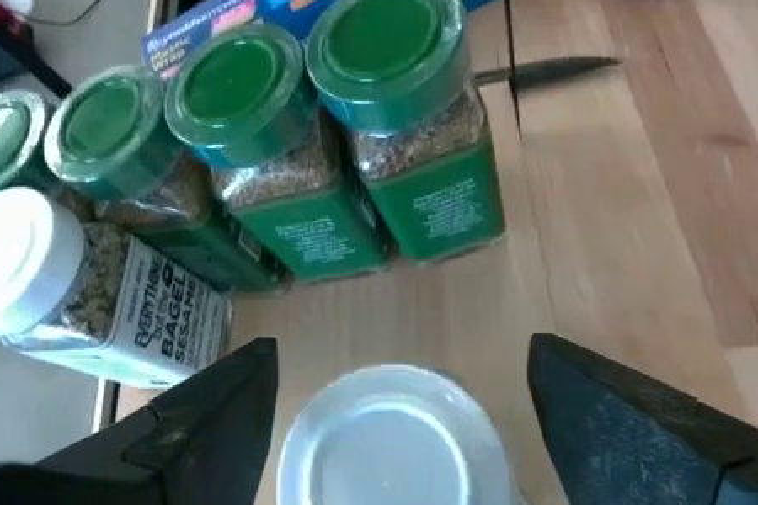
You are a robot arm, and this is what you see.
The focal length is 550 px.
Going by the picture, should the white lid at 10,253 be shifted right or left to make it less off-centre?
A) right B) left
A

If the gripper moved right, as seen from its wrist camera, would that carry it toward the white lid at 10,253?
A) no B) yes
A

